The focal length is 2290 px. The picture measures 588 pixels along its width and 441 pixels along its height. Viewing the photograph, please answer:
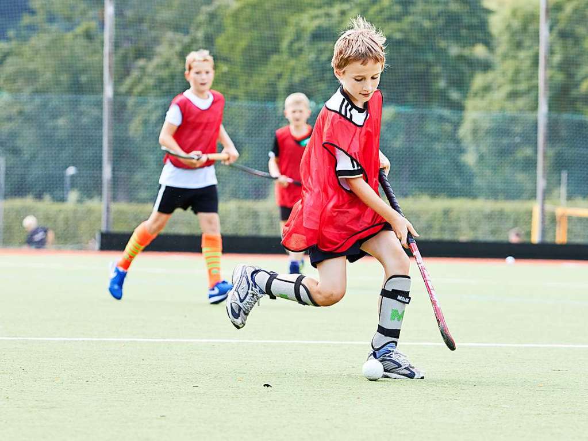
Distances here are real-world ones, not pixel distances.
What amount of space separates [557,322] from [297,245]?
4.93 m

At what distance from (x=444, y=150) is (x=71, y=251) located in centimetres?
662

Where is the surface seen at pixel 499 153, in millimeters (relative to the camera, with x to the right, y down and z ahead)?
(3264, -1070, 36500)

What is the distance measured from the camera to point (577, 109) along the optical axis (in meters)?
56.6

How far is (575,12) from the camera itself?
55.7 metres

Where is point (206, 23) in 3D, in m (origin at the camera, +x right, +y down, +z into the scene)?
(-2.43, -5.43, 63.44)

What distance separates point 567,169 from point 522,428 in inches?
1186

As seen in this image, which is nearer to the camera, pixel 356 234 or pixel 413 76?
pixel 356 234

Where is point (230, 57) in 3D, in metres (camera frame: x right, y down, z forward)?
(-1.49, -3.80, 53.66)

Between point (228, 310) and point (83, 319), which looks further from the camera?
point (83, 319)

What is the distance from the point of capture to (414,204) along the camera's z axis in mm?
36781

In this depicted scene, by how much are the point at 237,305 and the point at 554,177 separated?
27176 mm

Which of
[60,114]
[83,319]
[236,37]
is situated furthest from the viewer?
[236,37]

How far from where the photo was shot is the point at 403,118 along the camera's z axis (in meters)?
36.1

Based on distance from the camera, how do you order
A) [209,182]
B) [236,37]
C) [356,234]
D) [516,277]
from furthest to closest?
[236,37]
[516,277]
[209,182]
[356,234]

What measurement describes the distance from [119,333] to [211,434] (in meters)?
5.31

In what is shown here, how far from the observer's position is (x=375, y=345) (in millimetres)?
9125

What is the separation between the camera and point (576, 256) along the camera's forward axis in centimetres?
3156

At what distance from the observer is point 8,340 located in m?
10.9

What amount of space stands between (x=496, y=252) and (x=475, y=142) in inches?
244

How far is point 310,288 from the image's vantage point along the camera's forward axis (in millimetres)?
9320

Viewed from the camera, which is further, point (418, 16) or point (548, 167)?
point (418, 16)

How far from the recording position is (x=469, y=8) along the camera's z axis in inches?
2378
